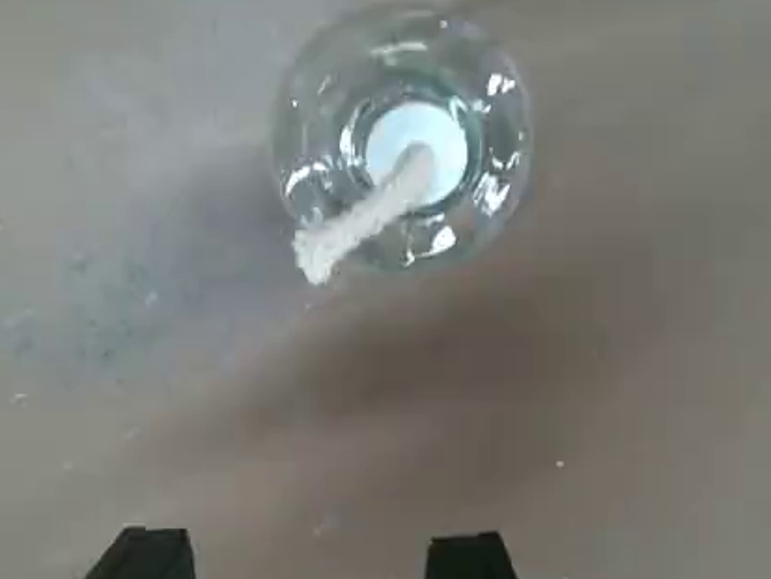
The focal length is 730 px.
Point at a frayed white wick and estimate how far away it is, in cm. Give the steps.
Pixel: (320, 245)
Opposite edges: (299, 266), (435, 156)
Size in the image = √((435 − 299)² + (266 − 156)²) = 175 px
Actual size ≈ 3.9 cm
Depth = focal length × actual size / size in the image = 730 × 3.9 / 175 = 16.3 cm
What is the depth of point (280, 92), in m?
0.249
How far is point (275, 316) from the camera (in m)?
0.272
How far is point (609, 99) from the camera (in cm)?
25.3
